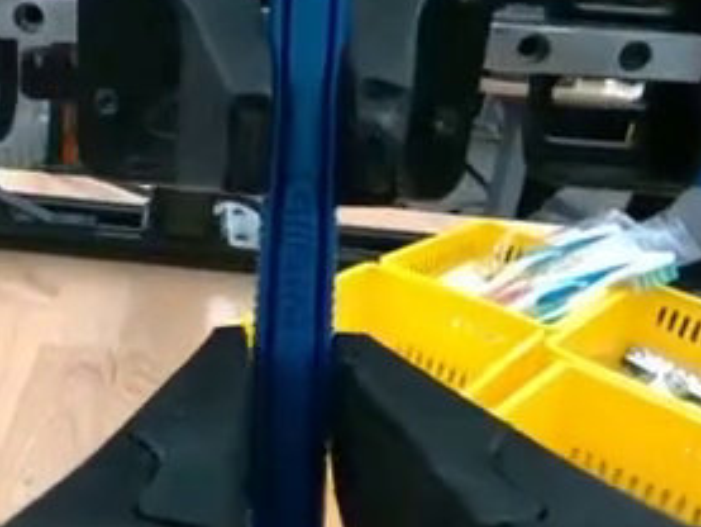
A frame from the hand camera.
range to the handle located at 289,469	97 millimeters
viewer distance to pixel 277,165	99 millimeters
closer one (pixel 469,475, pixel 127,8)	Pixel 469,475
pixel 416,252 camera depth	536 millimeters
